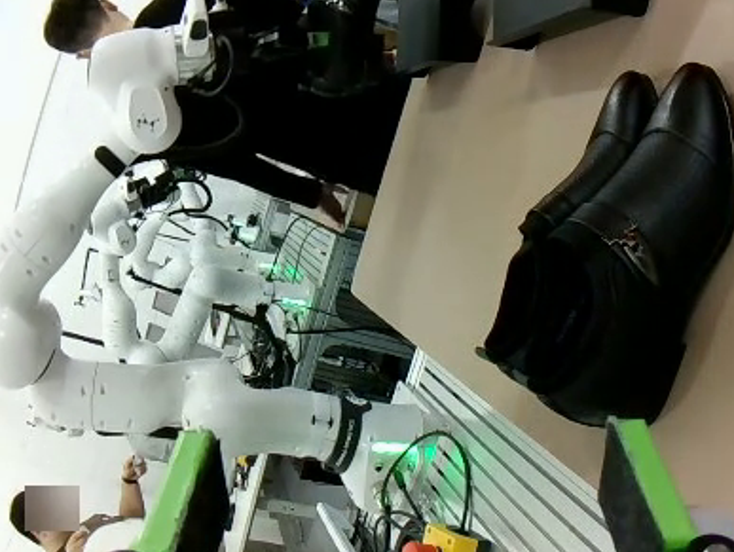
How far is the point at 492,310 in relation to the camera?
2.420ft

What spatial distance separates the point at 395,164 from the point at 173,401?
0.559 metres

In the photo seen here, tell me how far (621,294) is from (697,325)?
0.072 m

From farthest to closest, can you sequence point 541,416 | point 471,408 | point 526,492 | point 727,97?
point 471,408, point 526,492, point 541,416, point 727,97

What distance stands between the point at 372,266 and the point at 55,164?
3481 mm

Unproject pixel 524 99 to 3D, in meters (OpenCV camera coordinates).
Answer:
(0.188, -0.211, 0.791)

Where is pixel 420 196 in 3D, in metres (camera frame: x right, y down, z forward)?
(0.082, -0.123, 1.053)

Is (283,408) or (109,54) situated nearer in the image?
(109,54)

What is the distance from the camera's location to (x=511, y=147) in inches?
31.20

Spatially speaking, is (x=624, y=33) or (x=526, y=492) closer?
(x=624, y=33)

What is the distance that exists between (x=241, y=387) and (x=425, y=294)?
1.125 feet

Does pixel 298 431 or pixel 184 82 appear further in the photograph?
pixel 298 431

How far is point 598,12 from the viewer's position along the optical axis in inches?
23.25

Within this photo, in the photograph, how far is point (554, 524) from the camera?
737 millimetres

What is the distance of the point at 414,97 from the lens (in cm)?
122.0

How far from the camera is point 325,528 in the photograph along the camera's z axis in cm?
127.7

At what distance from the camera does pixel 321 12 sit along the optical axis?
943 millimetres

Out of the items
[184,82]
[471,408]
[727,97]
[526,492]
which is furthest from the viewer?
[471,408]

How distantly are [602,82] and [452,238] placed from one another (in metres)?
0.323

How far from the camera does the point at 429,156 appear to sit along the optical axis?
105.1 centimetres

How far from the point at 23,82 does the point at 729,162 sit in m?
4.322

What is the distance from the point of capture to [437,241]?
0.937 metres

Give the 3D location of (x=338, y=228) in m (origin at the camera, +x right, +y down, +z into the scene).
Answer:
(-0.092, -0.152, 2.209)
